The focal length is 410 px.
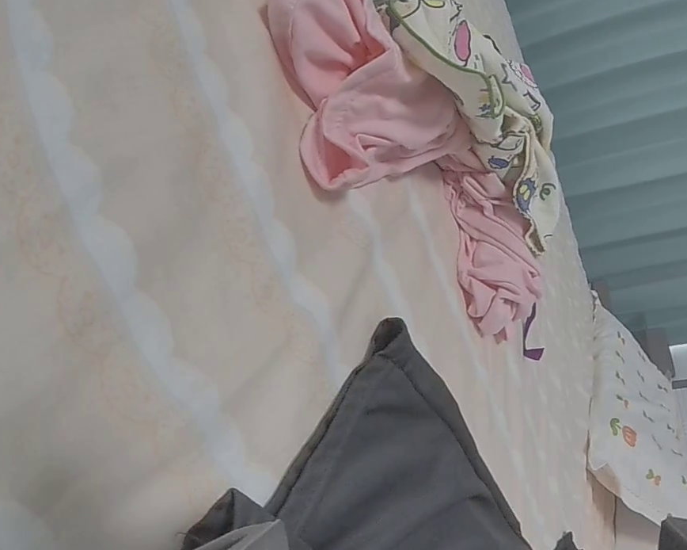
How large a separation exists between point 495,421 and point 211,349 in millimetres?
299

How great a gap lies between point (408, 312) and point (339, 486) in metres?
0.131

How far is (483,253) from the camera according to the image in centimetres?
37.0

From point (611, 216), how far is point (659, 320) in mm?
507

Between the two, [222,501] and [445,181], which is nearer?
[222,501]

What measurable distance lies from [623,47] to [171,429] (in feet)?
5.217

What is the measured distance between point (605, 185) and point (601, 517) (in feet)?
3.771

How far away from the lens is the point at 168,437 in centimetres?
14.5

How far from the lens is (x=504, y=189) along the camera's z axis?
0.366 meters

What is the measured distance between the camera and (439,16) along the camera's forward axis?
0.247 metres

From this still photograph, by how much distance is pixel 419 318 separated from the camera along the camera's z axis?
29.5 centimetres

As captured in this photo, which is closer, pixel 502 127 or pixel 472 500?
pixel 472 500

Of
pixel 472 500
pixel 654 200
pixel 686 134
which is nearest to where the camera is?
pixel 472 500

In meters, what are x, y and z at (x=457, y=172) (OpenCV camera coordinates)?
(0.103, -0.099, 0.379)

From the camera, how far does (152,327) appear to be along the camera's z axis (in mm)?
152

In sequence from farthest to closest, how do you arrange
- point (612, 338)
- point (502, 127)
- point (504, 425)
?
point (612, 338)
point (504, 425)
point (502, 127)

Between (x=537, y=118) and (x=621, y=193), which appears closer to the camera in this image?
(x=537, y=118)

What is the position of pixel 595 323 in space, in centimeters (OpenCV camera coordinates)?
(71.2, 12.9, 102.0)

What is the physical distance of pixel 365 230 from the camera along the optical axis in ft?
0.872

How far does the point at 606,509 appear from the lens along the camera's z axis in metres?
0.728

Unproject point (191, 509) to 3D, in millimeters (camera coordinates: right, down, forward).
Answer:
(-61, 84, 141)

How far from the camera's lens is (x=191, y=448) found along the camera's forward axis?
0.491ft
